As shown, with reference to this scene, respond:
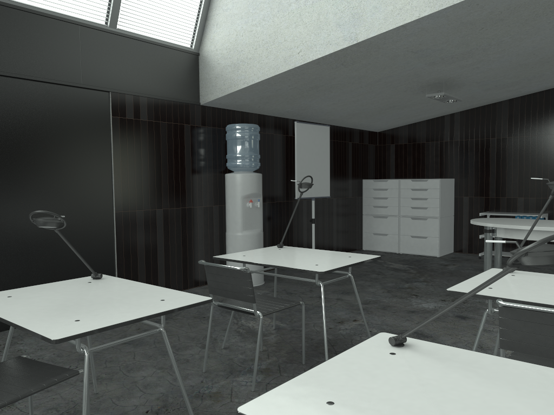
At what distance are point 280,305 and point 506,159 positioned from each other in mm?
5432

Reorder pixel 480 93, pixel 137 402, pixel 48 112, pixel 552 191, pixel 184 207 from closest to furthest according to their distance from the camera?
pixel 552 191 < pixel 137 402 < pixel 48 112 < pixel 184 207 < pixel 480 93

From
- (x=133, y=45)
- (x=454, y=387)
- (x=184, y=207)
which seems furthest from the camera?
(x=184, y=207)

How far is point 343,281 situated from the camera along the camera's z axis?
5.47 meters

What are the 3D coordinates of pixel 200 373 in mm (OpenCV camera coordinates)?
(-465, 1011, 2916)

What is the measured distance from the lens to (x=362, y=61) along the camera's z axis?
4.45m

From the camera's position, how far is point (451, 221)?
7.44 m

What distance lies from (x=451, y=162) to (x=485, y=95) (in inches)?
50.2

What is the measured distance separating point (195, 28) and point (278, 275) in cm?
319

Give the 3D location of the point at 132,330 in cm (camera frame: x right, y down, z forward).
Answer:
(-113, 97, 375)

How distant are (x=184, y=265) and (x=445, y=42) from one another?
11.0 feet

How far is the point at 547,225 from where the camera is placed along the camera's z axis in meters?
4.24

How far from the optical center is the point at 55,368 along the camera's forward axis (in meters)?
1.95

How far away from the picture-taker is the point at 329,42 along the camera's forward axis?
414 cm

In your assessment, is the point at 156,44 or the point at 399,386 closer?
the point at 399,386

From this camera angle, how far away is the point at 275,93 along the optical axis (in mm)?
5146

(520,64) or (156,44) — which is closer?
(156,44)

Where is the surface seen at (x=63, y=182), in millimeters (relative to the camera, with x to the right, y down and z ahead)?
(-1809, -213, 4068)

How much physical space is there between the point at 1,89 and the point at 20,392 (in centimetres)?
278

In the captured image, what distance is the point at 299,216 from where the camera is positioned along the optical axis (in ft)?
21.8

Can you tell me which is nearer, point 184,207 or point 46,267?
point 46,267

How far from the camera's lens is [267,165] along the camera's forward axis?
6073 millimetres

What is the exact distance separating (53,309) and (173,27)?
148 inches
